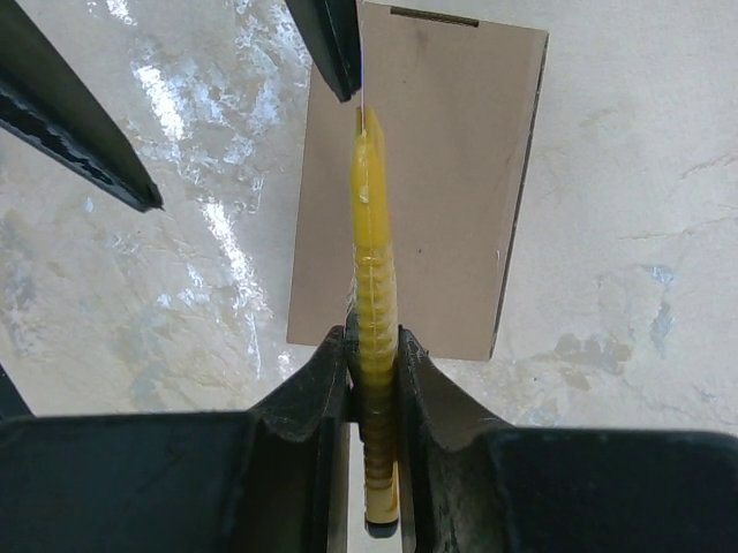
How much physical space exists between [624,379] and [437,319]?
0.17 m

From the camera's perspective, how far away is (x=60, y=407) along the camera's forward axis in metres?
0.32

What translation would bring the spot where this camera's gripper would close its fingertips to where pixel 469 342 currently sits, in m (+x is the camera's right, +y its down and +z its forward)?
(0.060, 0.020, 0.141)

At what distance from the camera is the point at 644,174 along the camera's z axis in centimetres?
30.9

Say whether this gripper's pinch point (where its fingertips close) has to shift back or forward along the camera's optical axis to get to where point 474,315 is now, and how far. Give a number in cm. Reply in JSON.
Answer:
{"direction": "forward", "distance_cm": 13.7}

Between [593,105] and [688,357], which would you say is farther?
[688,357]

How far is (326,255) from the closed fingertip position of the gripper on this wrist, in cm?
13.3

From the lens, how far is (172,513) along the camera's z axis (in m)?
0.03

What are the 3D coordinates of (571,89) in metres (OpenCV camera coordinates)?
(0.126, -0.127, 0.294)

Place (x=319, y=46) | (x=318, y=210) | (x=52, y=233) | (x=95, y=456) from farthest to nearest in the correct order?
(x=52, y=233)
(x=318, y=210)
(x=319, y=46)
(x=95, y=456)

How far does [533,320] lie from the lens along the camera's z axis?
1.069ft

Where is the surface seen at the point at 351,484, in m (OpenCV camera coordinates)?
(-0.021, 0.153, 0.344)

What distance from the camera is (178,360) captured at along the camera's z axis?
31.7cm

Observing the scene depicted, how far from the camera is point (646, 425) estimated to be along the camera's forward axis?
34.9 cm

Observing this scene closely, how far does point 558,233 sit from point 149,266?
0.918ft

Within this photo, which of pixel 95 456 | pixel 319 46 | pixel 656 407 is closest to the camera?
pixel 95 456

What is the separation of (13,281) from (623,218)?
417mm

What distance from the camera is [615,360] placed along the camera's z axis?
336 millimetres

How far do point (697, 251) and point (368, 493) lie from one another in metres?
0.31

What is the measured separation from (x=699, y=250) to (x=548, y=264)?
11.2 cm

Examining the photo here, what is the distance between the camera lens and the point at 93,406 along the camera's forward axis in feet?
1.05

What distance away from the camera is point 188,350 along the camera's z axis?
316 mm

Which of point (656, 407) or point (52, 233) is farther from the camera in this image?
point (656, 407)

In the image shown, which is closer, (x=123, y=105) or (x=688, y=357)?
(x=123, y=105)

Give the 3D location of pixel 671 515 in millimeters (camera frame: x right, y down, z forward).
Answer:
(20, 15, 30)

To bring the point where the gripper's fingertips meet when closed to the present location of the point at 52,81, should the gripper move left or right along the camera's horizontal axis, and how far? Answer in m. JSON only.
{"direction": "left", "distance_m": 0.058}

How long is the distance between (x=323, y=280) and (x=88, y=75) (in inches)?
7.58
